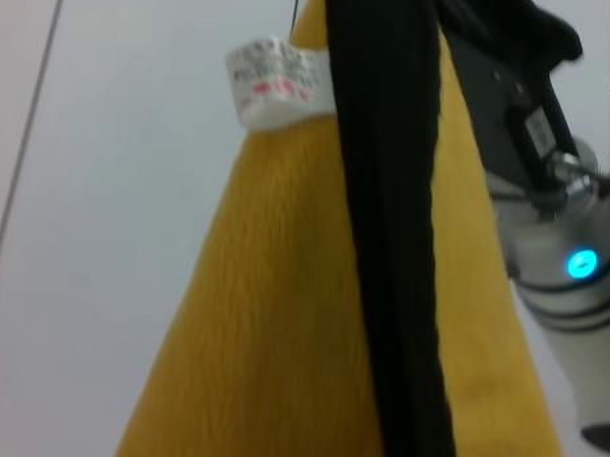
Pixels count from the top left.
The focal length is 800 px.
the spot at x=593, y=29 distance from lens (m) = 0.96
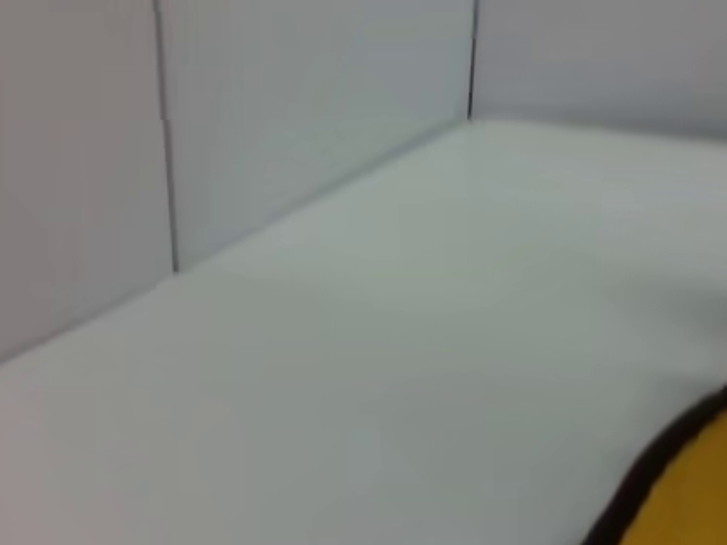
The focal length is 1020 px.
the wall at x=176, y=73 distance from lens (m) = 0.52
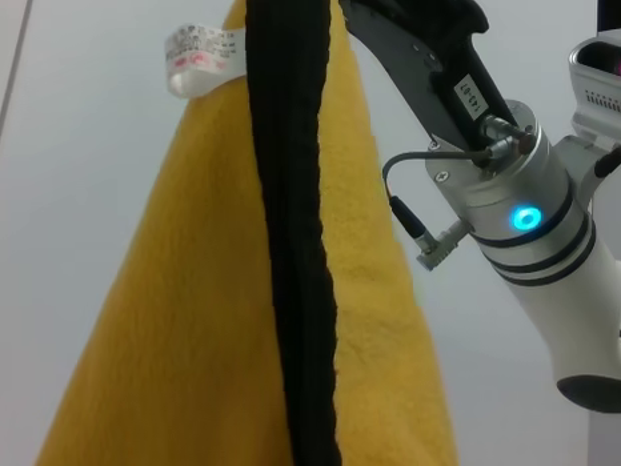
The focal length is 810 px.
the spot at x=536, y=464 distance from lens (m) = 0.88
